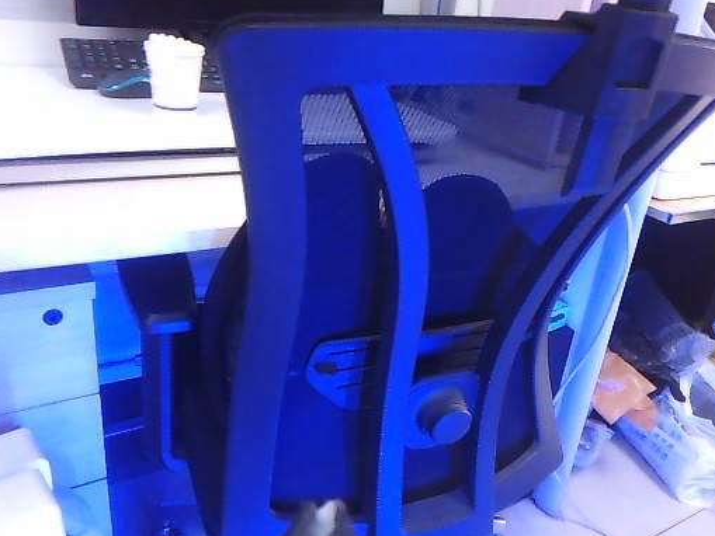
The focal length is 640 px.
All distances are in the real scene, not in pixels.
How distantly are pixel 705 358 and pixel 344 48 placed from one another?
4.621 feet

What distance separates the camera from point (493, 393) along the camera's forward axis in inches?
27.03

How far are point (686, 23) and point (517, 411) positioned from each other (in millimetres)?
585

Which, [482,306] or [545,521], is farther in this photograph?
[545,521]

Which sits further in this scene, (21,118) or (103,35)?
(103,35)

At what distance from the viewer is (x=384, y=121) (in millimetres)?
437

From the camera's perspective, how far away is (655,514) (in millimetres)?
1303

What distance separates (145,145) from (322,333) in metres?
0.367

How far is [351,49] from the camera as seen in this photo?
1.236 ft

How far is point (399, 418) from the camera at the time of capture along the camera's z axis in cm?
64.1

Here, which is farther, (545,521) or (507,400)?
(545,521)

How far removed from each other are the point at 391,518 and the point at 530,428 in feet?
0.796

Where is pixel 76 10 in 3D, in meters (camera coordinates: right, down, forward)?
(-0.446, -0.410, 1.038)

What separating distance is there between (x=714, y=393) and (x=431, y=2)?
1080 millimetres

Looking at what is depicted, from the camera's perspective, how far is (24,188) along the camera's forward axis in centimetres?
73.2

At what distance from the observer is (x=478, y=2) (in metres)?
1.306

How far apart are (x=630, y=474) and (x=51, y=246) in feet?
4.177

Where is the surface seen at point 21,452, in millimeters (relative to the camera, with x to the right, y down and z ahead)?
(-344, 190, 678)

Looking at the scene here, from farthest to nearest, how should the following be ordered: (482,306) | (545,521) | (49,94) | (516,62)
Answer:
1. (545,521)
2. (49,94)
3. (482,306)
4. (516,62)

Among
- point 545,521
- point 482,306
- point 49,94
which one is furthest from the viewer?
point 545,521

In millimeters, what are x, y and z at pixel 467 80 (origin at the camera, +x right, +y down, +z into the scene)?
(70, -120, 403)

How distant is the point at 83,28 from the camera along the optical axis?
109.5 cm

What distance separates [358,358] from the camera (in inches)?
24.66
